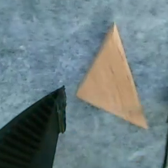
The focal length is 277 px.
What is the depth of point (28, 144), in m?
0.093
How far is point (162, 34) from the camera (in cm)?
11.2
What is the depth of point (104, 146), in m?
0.133
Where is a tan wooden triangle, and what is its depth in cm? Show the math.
Position in the image: (112, 80)
Opposite edges: (76, 93), (132, 75)
Span in pixels = sqrt((132 - 76)^2 + (93 - 75)^2) = 59 px
True span: about 2.4 cm
Depth = focal length * true span / span in pixels = 277 * 2.4 / 59 = 11.3 cm
